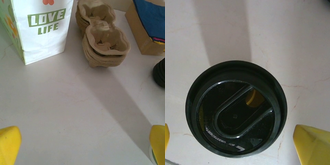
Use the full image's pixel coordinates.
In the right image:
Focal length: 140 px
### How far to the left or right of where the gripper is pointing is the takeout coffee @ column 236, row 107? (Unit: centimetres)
0.4 right

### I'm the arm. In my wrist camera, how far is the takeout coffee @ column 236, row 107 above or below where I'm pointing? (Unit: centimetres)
0.7 up

